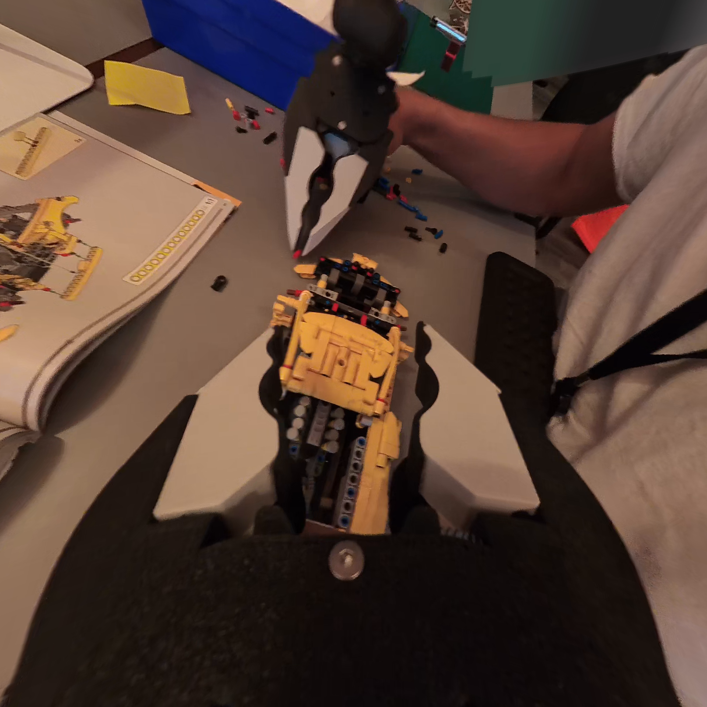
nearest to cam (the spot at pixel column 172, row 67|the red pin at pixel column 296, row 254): the red pin at pixel column 296, row 254
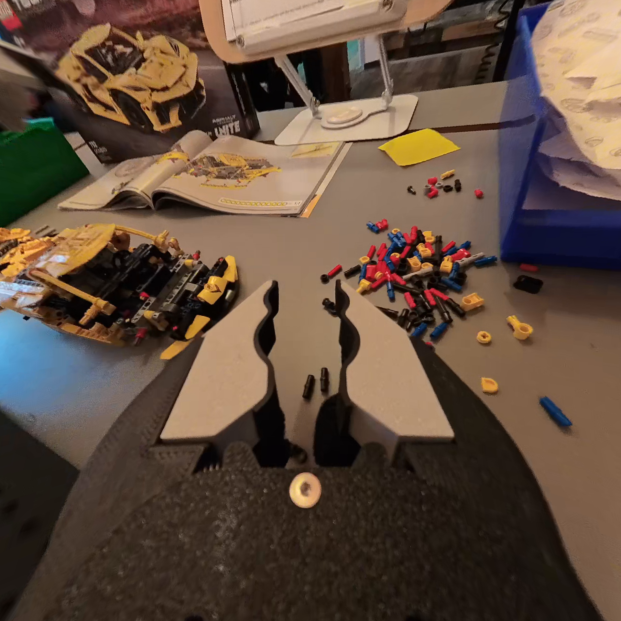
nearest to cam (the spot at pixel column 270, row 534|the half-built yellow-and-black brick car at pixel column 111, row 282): the spot at pixel column 270, row 534
